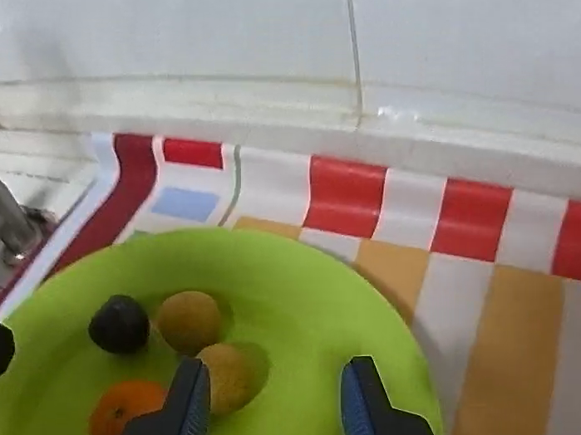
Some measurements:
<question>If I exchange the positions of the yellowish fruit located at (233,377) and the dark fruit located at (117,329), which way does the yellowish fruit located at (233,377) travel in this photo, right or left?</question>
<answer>left</answer>
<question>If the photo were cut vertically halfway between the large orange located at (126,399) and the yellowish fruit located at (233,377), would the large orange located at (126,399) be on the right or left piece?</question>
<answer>left</answer>
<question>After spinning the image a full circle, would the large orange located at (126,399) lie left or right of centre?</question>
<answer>left</answer>
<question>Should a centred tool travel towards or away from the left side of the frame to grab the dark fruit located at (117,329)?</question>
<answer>towards</answer>
